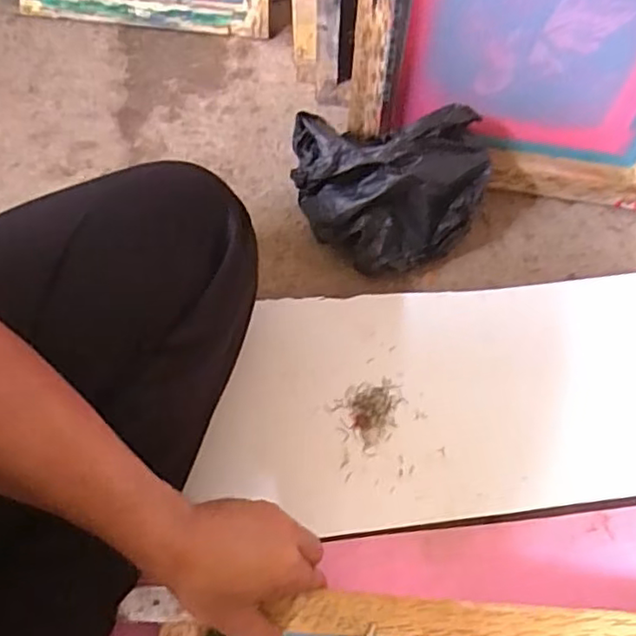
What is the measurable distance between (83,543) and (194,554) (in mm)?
199

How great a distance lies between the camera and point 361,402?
60.6cm

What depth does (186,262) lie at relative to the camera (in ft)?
1.581

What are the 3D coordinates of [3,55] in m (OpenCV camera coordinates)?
(-0.400, -0.334, 0.794)

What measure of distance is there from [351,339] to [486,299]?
152mm

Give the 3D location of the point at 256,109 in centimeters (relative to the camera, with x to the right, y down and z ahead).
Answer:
(-7.7, -26.2, 77.2)

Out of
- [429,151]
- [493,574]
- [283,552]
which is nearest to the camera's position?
[283,552]

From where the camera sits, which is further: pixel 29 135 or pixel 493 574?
pixel 29 135

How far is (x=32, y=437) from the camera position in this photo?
1.238ft

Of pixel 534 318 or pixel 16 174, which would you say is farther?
pixel 16 174

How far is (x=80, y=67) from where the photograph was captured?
79.2 centimetres

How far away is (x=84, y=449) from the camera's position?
0.398 metres

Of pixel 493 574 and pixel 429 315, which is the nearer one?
pixel 493 574

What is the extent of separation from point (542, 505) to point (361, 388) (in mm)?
198

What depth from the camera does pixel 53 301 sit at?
47.3cm

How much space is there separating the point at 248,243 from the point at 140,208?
9.6 cm

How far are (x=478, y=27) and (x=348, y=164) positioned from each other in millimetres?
185

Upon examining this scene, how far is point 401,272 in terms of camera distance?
0.673 metres

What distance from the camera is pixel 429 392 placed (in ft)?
2.007

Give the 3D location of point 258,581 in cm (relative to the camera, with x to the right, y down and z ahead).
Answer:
(-4.1, 18.6, 44.8)

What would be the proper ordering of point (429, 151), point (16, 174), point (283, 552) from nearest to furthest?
1. point (283, 552)
2. point (429, 151)
3. point (16, 174)

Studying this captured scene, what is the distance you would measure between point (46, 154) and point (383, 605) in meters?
0.611

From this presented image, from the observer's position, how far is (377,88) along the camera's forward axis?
639mm
